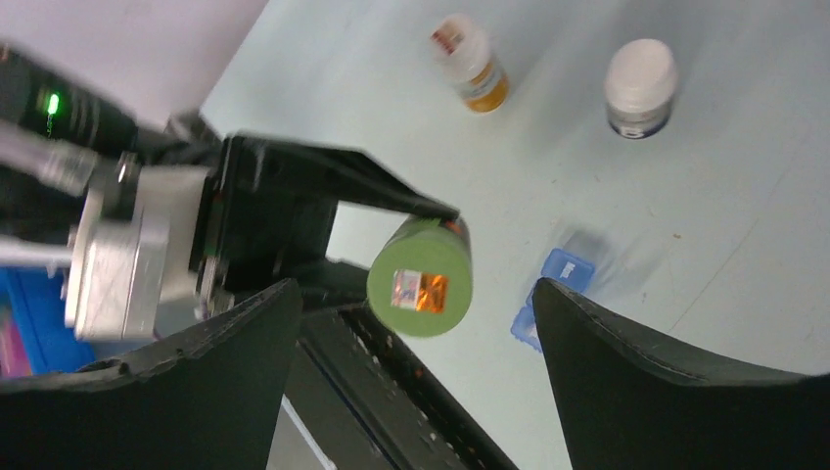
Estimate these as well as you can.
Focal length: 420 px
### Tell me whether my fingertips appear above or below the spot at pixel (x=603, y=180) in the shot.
Below.

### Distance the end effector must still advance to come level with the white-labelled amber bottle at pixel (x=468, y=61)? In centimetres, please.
25.8 centimetres.

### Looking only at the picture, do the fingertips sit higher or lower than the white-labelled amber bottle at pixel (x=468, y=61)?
Lower.

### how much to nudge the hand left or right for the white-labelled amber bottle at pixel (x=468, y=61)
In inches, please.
1.7 inches right.

